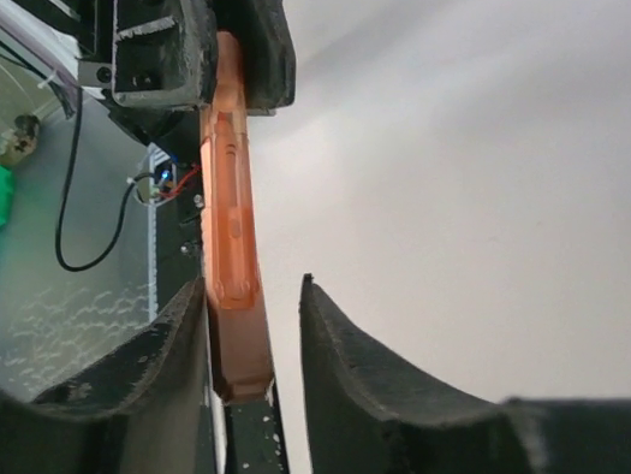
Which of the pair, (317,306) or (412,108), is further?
(412,108)

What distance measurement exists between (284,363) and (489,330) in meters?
0.163

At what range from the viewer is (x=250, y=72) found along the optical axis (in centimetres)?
14.2

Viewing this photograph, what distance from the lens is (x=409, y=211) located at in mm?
442

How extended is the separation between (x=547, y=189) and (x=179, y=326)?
357 mm

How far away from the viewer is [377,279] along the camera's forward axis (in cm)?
42.7

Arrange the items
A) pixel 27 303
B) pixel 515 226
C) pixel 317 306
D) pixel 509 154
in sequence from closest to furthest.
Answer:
pixel 317 306
pixel 515 226
pixel 509 154
pixel 27 303

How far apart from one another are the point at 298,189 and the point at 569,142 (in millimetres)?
232

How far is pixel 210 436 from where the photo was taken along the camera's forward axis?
0.429m

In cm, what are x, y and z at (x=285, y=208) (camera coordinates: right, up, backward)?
(-3.1, 2.8, -50.8)

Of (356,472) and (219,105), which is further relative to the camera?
(219,105)

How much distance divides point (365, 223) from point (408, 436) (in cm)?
41.5

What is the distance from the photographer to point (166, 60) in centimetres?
17.5

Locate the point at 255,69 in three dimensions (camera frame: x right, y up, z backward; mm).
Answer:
(-17, 46, -141)

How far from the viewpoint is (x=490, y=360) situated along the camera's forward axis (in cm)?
36.2

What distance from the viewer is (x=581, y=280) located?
0.359 metres

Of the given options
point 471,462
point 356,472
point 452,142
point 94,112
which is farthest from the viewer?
point 94,112

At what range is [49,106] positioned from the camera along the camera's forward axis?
84.0 cm

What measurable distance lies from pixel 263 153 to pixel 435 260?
23.5cm

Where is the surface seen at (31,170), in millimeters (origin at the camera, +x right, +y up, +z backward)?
(-462, 109, -796)

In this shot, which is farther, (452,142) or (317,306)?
(452,142)

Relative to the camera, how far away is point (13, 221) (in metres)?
0.751

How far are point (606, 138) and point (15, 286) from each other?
2.271ft
